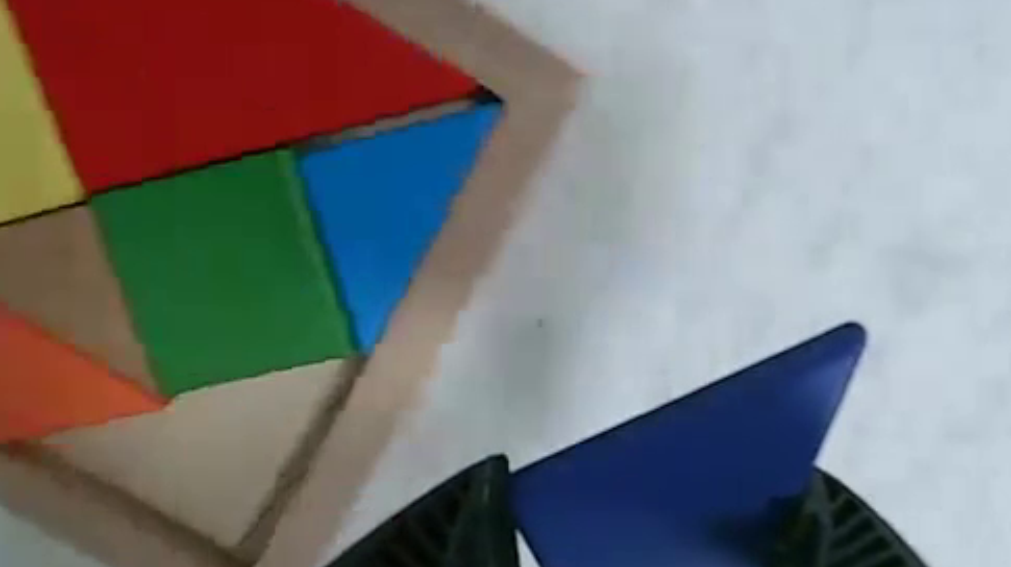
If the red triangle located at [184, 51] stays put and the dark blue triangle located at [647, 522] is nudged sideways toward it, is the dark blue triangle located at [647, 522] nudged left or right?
left
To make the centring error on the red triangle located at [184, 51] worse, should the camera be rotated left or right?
right
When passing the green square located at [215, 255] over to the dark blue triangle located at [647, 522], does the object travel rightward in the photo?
yes
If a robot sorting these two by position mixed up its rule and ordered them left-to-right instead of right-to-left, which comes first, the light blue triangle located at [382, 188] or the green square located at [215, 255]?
the green square
